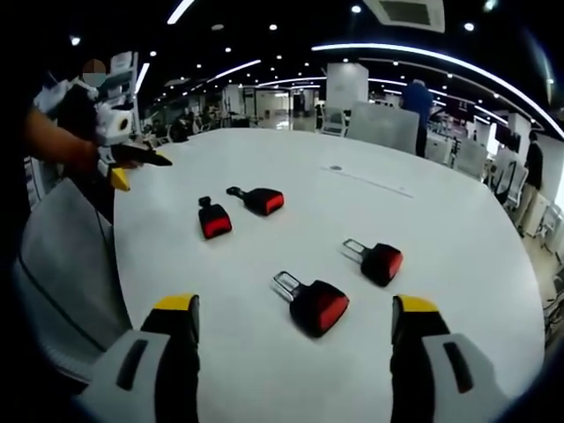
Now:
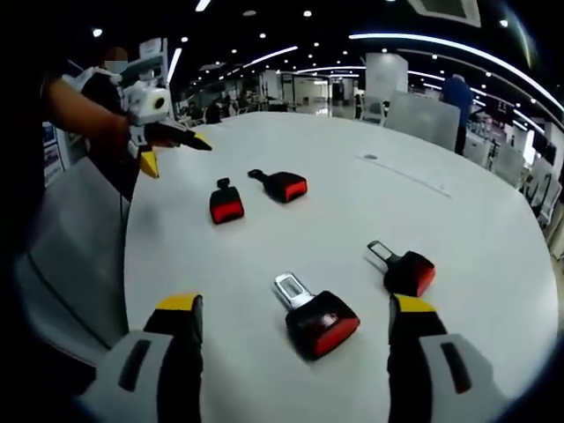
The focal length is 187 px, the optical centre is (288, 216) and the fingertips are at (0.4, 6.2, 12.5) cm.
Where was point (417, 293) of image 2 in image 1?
[389, 276]
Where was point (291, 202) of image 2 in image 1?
[271, 214]
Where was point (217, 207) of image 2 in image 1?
[207, 224]
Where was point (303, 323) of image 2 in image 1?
[305, 306]
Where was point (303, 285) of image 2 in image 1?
[297, 280]
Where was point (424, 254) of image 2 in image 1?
[390, 244]
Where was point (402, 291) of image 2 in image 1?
[377, 276]
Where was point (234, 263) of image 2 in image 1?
[232, 271]
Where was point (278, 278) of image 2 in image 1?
[274, 277]
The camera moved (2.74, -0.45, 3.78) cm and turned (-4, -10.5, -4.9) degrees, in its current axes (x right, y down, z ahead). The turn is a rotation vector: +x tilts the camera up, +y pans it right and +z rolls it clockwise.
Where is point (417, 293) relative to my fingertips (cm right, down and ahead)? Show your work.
Match in image 1: (389, 276)
Lens distortion: too large to triangulate
Depth ≈ 13.3 cm
Right of the camera ≈ 12.0 cm
Down from the camera ≈ 7.1 cm
From the fingertips = (right, down, depth) - fingertips = (12.0, 7.1, 13.3) - (0.4, 6.2, 12.5) = (11.6, 0.9, 0.8) cm
Is that point where the fingertips would close? no
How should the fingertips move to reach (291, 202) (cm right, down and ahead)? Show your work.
Match in image 1: (271, 214)
Lens distortion: small
Without the rotation = (271, 214) rotated by (4, 10.5, 4.9) degrees = (306, 201)
Disparity in x = 306 - 291 = 15 px
Pixels from centre = 306 - 288 = 18 px
Depth = (focal length * move right - pixels from centre * move ahead) / disparity = (187 * 2.74 - 18 * 3.78) / 15 = (512.38 - 68.04) / 15 = 444.34 / 15 = 29.6 cm
Right of the camera = (x - centre x) * depth / focal length = (291 - 288) * 29.6 / 187 = 0.5 cm
Down from the camera = (y - centre y) * depth / focal length = (202 - 216) * 29.6 / 187 = -2.2 cm
From the fingertips = (right, down, depth) - fingertips = (0.5, -2.2, 29.6) - (0.4, 6.2, 12.5) = (0.1, -8.4, 17.1) cm
Is that point where the fingertips would close? no
